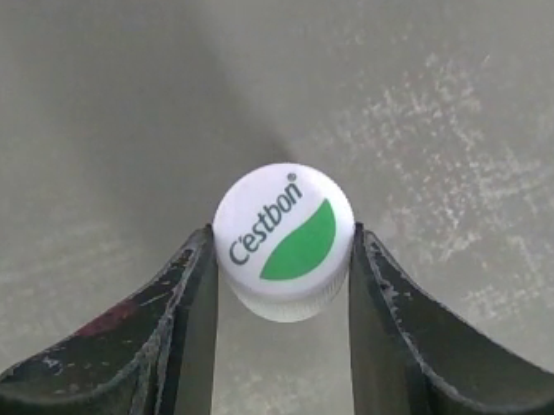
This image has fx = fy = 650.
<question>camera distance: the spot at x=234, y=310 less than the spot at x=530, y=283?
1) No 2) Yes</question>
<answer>2</answer>
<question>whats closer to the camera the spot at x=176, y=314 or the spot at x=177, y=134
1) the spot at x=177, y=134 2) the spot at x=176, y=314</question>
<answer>2</answer>
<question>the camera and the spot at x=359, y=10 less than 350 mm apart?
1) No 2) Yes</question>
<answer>2</answer>
